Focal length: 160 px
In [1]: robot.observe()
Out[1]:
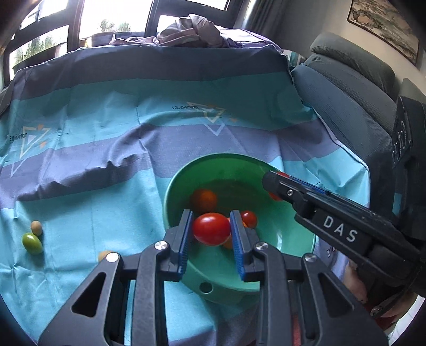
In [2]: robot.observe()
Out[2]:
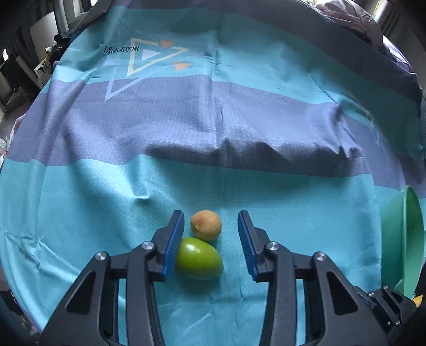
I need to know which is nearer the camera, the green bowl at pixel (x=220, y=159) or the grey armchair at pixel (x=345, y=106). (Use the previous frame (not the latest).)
The green bowl is closest.
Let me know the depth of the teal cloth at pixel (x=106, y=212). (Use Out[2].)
It's 0.108 m away.
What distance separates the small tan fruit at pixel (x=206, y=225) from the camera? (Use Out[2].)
Roughly 0.123 m from the viewpoint.
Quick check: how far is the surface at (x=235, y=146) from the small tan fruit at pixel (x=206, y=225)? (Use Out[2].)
About 0.073 m, straight-line.
